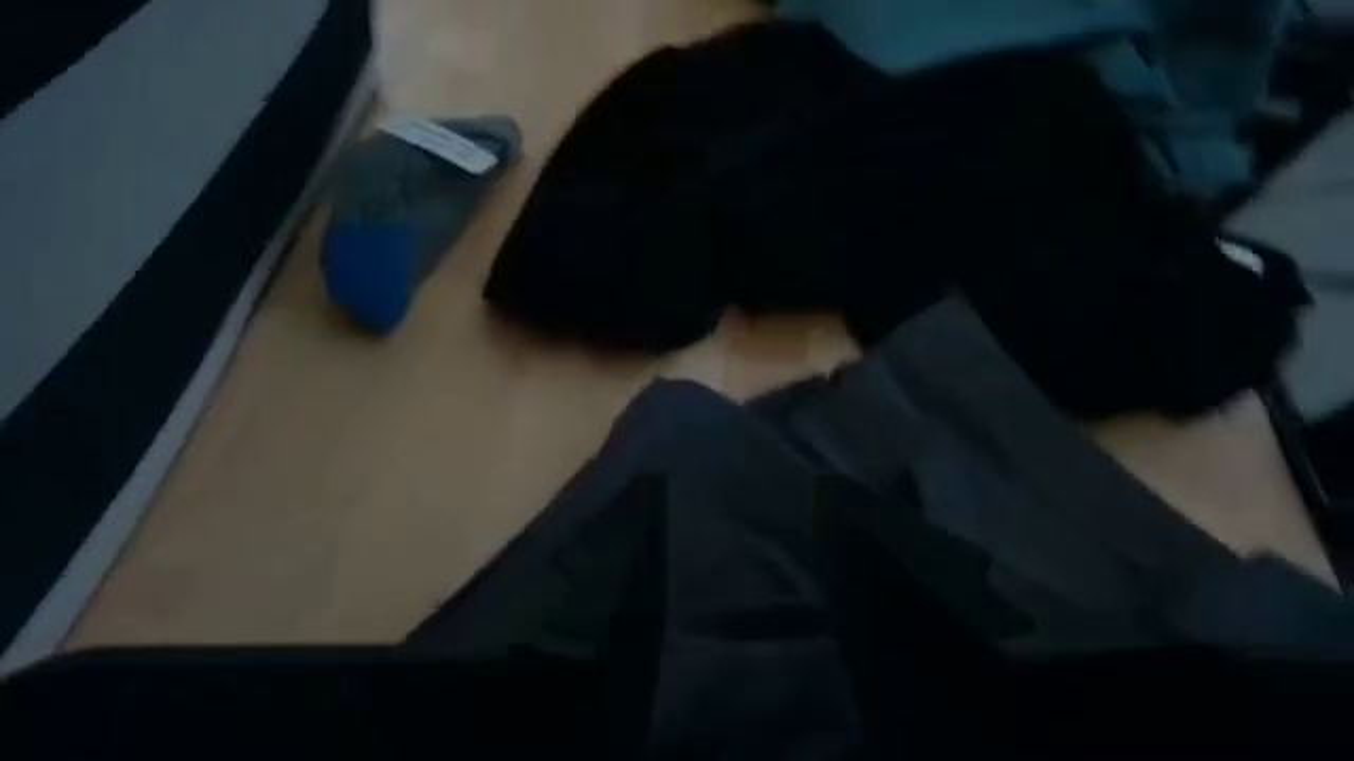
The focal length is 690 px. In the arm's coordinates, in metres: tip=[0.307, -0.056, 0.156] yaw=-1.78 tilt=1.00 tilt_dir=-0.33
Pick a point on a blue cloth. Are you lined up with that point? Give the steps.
Blue cloth: at (1177, 51)
Going straight down, the gripper lands at: (630, 715)
Gap right in the picture ~ 0.285 m
Gap up in the picture ~ 0.338 m
Picture right, in the arm's axes = (cos(yaw), sin(yaw)) = (cos(-1.78), sin(-1.78)) = (-0.208, -0.978)
Picture up, in the arm's axes = (-sin(yaw), cos(yaw)) = (0.978, -0.208)
Move = gap right * picture right + gap up * picture up = 0.285 * (-0.208, -0.978) + 0.338 * (0.978, -0.208) = (0.271, -0.349) m
Target = tip + move = (0.307, -0.056) + (0.271, -0.349) = (0.578, -0.405) m
Length of the move = sqrt(0.271**2 + (-0.349)**2) = 0.442 m
Lined up (within 0.02 m)? 0.442 >= 0.02, so no
